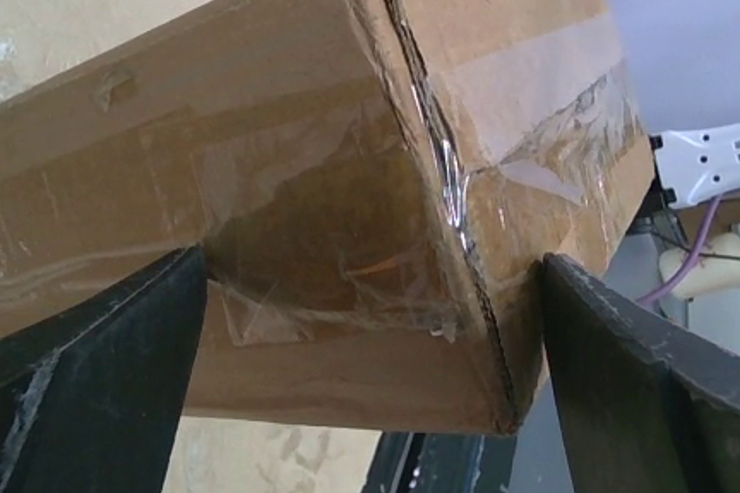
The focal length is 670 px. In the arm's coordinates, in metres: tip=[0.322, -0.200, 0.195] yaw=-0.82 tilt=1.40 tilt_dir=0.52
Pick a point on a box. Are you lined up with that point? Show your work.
Box: at (398, 120)
Going straight down, the gripper lands at: (369, 262)
Error right in the image ≈ -0.034 m (measured in the arm's xy plane; from this camera angle, the point appears right of the landing spot)
Error up in the image ≈ 0.010 m
Image right, in the arm's axes = (cos(yaw), sin(yaw)) = (cos(-0.82), sin(-0.82)) = (0.682, -0.731)
Image up, in the arm's axes = (-sin(yaw), cos(yaw)) = (0.731, 0.682)
Move = error right · image right + error up · image up = -0.034 · (0.682, -0.731) + 0.010 · (0.731, 0.682) = (-0.016, 0.032) m
New position = tip + move = (0.322, -0.200) + (-0.016, 0.032) = (0.306, -0.168) m
Distance to move = √((-0.016)² + 0.032²) = 0.036 m
Lined up (within 0.02 m)? 0.036 ≥ 0.02, so no
